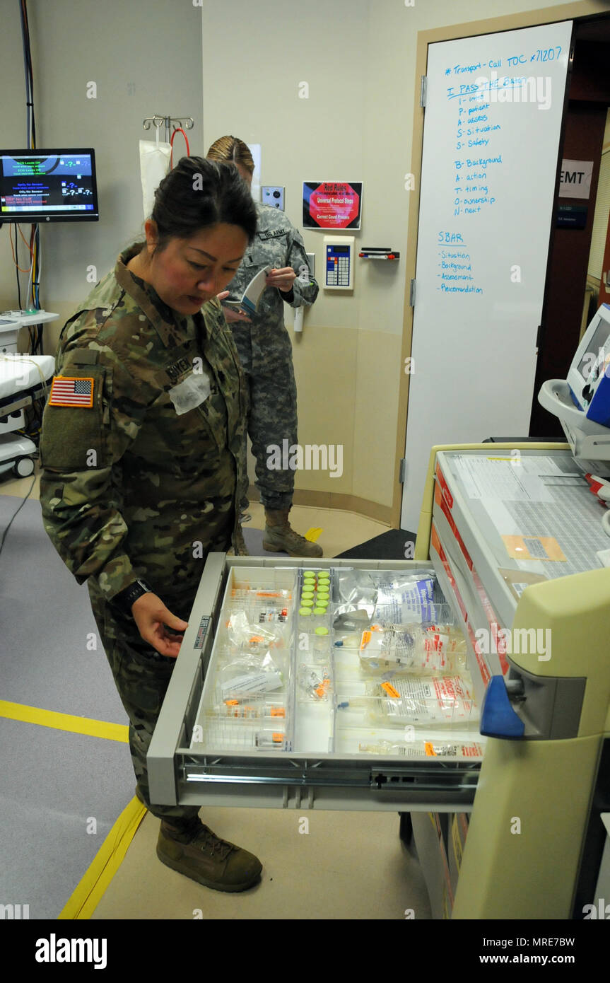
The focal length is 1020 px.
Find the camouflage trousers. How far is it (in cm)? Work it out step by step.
Pixel: (138, 686)
Opposite edges: (90, 584), (164, 818)
Size in the image = sqrt((164 - 90)^2 + (818 - 584)^2) = 245 px
Real size ≈ 55.2 cm
Distance from the camera = focal length * real size / size in the image = 1020 * 55.2 / 245 = 229.8 cm
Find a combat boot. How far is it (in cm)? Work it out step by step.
Pixel: (206, 856)
Opposite edges: (159, 834), (256, 880)
Size in the image = sqrt((256 - 159)^2 + (880 - 834)^2) = 107 px
Real size ≈ 26.6 cm
Distance from the camera = focal length * real size / size in the image = 1020 * 26.6 / 107 = 253.6 cm
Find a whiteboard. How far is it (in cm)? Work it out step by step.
Pixel: (483, 241)
Opposite edges: (413, 528), (511, 32)
Size in the image = sqrt((511 - 413)^2 + (528 - 32)^2) = 506 px
Real size ≈ 193.3 cm
Distance from the camera = focal length * real size / size in the image = 1020 * 193.3 / 506 = 389.7 cm
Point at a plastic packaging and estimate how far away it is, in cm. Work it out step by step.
Pixel: (425, 749)
Opposite edges: (358, 747), (483, 751)
Size in the image = sqrt((483 - 358)^2 + (751 - 747)^2) = 125 px
Real size ≈ 22.1 cm
Distance from the camera = focal length * real size / size in the image = 1020 * 22.1 / 125 = 180.3 cm
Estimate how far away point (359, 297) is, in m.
4.52
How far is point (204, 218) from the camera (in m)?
1.93
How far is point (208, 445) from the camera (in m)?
2.18
